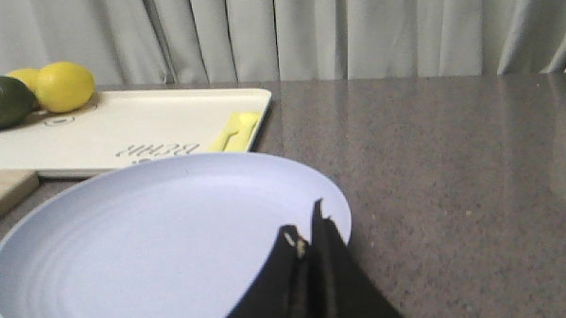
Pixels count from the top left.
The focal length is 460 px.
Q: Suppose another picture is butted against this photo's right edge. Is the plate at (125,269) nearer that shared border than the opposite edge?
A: no
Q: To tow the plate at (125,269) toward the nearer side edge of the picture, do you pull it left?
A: yes
